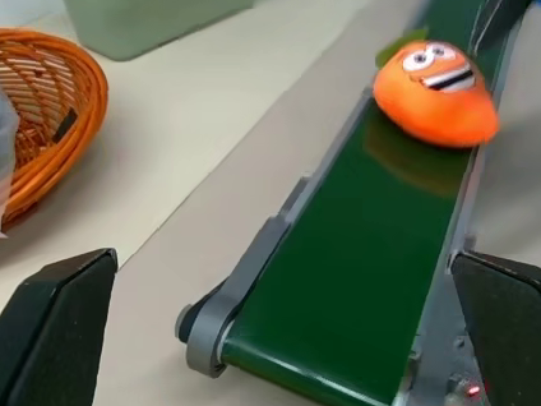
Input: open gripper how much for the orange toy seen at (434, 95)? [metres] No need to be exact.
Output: about 0.08m
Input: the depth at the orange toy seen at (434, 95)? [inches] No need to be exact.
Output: about 13in
